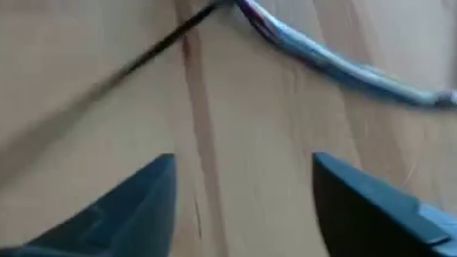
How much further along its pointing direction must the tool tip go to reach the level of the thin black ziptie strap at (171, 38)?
4 inches in the pointing direction.
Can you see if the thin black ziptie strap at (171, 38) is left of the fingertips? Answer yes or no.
yes
